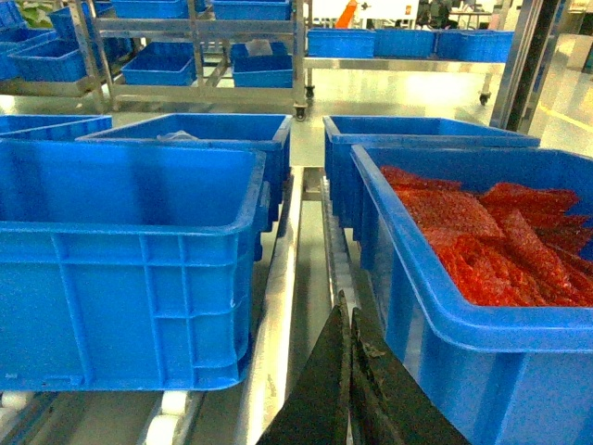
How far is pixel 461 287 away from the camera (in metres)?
0.32

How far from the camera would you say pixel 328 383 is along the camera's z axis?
6.9 cm

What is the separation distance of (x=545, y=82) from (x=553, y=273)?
23.56 inches

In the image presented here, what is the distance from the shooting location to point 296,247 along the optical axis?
0.59 meters

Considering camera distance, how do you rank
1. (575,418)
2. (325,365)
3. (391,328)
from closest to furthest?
(325,365) < (575,418) < (391,328)

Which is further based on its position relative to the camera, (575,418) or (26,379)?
(26,379)

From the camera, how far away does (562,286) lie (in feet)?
1.22

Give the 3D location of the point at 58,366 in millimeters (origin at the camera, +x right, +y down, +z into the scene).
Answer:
(-210, 118, 317)

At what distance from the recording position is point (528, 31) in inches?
29.65

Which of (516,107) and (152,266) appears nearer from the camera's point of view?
(152,266)

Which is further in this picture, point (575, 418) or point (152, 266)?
point (152, 266)

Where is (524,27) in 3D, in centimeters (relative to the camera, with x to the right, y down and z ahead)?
(45.3, -41.5, 75.3)

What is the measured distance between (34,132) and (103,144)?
342mm

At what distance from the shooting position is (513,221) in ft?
1.59

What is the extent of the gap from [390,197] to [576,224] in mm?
347

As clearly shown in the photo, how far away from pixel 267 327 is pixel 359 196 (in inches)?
10.64

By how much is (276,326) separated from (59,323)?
194 millimetres

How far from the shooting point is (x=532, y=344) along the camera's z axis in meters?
0.17

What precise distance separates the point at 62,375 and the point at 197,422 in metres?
0.13

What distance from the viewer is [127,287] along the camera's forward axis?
0.940 feet

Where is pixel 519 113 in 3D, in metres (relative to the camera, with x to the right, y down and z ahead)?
(0.491, -0.265, 0.837)

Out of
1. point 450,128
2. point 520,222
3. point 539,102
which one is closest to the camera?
point 520,222

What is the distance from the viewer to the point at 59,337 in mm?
305
